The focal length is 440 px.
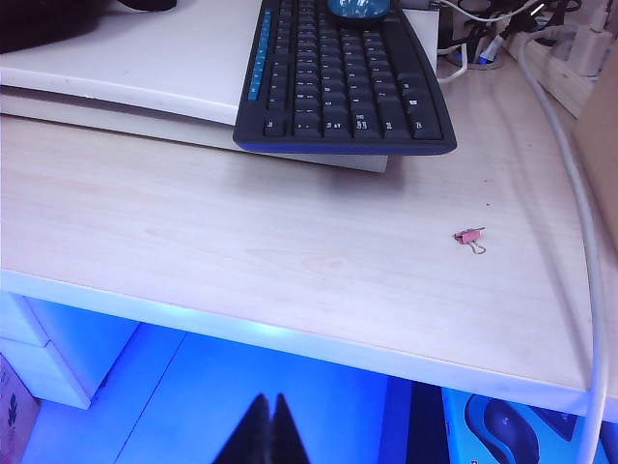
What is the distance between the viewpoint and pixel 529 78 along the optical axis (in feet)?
1.638

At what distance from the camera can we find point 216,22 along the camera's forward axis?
1.542 feet

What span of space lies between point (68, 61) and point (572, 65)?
0.493m

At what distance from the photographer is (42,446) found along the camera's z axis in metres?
0.886

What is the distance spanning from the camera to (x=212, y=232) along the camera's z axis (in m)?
0.315

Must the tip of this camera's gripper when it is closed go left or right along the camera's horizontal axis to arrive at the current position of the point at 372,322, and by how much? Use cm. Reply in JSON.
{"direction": "right", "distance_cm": 4.4}

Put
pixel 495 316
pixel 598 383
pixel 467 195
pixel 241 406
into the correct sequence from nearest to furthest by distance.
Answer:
pixel 598 383
pixel 495 316
pixel 467 195
pixel 241 406

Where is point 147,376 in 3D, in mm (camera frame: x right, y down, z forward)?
(-382, 333, 1009)

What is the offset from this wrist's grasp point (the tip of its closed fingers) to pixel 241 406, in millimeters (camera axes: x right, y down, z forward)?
(-151, 349, 874)

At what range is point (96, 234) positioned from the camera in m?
0.310

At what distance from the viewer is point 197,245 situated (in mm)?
306

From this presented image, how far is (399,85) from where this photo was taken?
0.325 meters

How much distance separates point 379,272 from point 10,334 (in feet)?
2.391

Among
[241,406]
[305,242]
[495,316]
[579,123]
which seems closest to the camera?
[495,316]

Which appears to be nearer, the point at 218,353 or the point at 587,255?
the point at 587,255

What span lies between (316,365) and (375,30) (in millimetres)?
834

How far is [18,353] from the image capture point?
0.783 m

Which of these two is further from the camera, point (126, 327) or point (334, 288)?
point (126, 327)

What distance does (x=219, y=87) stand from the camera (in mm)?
360

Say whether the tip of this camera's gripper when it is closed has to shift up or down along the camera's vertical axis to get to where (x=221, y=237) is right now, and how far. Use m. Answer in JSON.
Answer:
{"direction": "up", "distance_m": 0.032}

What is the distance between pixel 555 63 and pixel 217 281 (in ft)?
1.447

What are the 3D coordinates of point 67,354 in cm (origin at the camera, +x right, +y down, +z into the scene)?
(-45.6, 22.8, 81.4)

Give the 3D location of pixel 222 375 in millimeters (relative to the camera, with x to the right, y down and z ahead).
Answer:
(-213, 336, 1023)

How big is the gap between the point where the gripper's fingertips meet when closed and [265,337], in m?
0.174

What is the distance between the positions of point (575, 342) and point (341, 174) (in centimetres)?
20.7

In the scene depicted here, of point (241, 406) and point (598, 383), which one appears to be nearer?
point (598, 383)

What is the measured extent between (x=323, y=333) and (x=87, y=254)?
0.168m
